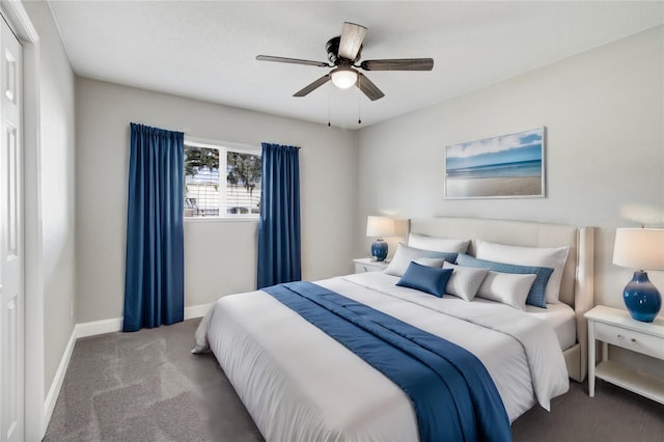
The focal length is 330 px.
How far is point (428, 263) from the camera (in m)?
3.081
